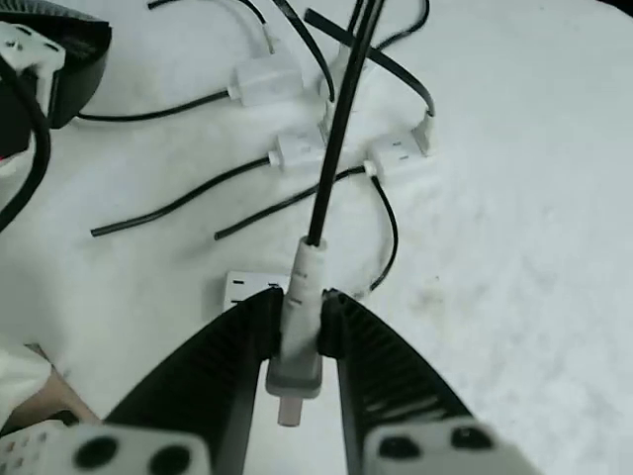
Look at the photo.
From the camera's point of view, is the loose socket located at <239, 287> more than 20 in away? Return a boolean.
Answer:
False
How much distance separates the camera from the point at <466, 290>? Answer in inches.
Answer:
Around 11.5 in.
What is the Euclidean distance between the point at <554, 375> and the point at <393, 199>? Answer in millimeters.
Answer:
I get 148 mm.
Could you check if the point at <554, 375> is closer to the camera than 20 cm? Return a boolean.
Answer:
False
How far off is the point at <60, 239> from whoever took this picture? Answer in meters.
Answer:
Maybe 0.309 m.
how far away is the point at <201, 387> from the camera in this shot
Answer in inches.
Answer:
Roughly 3.6 in from the viewpoint.
